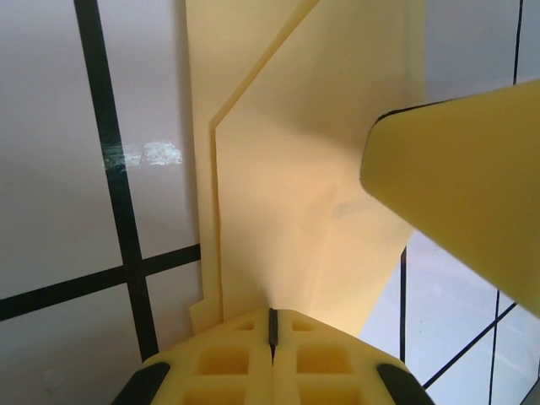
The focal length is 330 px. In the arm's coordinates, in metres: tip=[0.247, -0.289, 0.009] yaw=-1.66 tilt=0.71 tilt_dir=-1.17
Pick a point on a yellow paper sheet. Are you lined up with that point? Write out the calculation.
Yellow paper sheet: pixel (295, 238)
Going straight down, the gripper lands at: (267, 321)
Error right in the image ≈ 0.010 m
Error up in the image ≈ 0.023 m
Image right, in the arm's axes = (cos(yaw), sin(yaw)) = (cos(-1.66), sin(-1.66)) = (-0.089, -0.996)
Image up, in the arm's axes = (-sin(yaw), cos(yaw)) = (0.996, -0.089)
Move = error right · image right + error up · image up = 0.010 · (-0.089, -0.996) + 0.023 · (0.996, -0.089) = (0.022, -0.012) m
New position = tip + move = (0.247, -0.289) + (0.022, -0.012) = (0.269, -0.301) m
Length of the move = √(0.022² + (-0.012)²) = 0.025 m
Lined up (within 0.02 m)? 0.025 ≥ 0.02, so no
